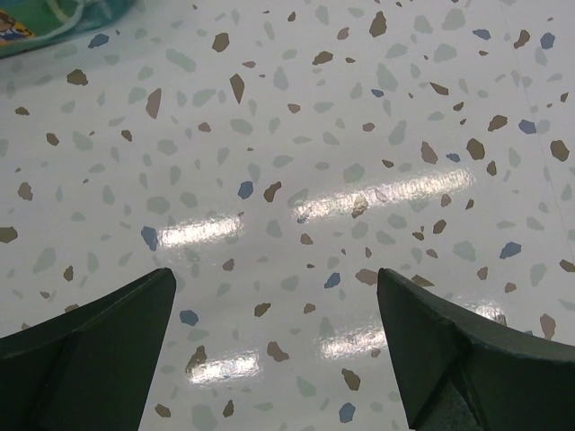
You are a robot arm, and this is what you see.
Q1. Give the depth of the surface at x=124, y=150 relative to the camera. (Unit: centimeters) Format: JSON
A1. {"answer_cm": 29.9}

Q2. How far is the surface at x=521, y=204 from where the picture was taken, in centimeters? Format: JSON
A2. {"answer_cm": 29.0}

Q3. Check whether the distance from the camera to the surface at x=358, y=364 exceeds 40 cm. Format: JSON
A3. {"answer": false}

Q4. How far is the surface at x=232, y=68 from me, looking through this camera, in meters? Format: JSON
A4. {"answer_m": 0.306}

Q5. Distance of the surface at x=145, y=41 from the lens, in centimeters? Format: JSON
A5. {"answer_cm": 30.9}

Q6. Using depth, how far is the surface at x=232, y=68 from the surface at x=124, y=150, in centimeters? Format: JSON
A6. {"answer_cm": 11.7}

